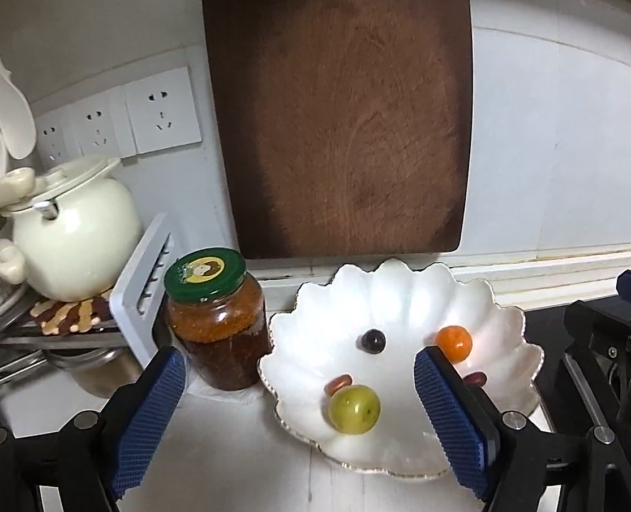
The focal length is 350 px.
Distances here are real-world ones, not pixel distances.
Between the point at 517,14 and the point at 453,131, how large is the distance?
0.579ft

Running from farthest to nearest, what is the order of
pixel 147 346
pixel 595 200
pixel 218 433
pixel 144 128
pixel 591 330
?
pixel 595 200, pixel 144 128, pixel 218 433, pixel 147 346, pixel 591 330

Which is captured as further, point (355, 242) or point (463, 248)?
point (463, 248)

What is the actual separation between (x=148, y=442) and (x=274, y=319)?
0.931ft

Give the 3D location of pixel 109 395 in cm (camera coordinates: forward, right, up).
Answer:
(35.1, -25.3, -17.4)

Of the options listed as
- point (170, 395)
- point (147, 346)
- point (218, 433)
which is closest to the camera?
point (170, 395)

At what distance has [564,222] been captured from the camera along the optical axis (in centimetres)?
41.8

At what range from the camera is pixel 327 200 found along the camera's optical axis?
377mm

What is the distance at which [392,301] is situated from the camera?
43.8 cm

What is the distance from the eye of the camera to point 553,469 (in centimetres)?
5.6

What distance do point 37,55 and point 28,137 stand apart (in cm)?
15.2

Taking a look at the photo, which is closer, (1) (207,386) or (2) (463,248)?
(1) (207,386)

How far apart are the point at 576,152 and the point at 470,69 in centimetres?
21.4

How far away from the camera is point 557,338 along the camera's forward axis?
0.37 metres

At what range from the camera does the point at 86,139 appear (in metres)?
0.35

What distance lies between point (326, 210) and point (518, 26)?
0.32 m

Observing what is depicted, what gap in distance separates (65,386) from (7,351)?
4.19 inches

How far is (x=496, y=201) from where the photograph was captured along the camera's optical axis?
405mm

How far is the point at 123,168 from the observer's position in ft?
1.25

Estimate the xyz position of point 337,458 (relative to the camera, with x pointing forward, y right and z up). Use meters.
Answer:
(0.235, 0.018, -0.155)

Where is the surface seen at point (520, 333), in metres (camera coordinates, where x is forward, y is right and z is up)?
(0.324, 0.222, -0.083)

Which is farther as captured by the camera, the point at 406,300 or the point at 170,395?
the point at 406,300

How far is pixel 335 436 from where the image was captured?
0.29 metres
